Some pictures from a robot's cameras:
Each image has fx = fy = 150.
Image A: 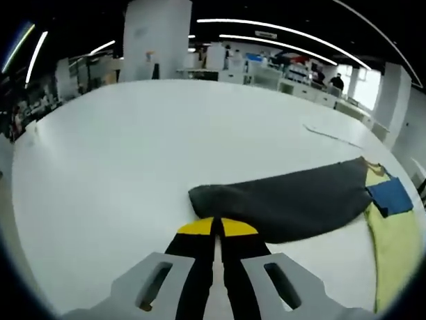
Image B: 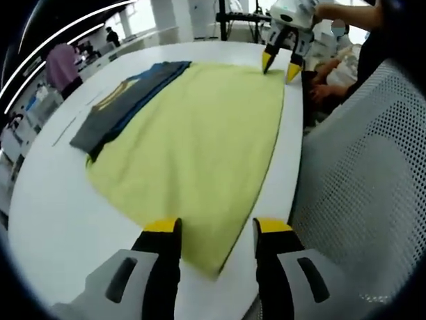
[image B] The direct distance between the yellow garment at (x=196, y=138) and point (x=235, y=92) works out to 11.9 cm.
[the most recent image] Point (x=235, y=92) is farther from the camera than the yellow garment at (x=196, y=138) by 5.2 cm.
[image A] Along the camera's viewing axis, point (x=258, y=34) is 417.3 cm out.
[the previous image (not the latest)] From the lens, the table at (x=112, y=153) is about 24.0 cm away.
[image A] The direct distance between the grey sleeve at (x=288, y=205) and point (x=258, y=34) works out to 675.6 cm.
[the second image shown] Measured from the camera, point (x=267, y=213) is 12.4 cm away.
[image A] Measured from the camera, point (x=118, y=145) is 25.9 cm away.
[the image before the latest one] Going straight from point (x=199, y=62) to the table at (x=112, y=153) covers 261.5 cm.
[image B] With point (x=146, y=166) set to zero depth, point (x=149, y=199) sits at -2.3 cm.
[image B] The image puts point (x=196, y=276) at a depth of 9.7 cm.
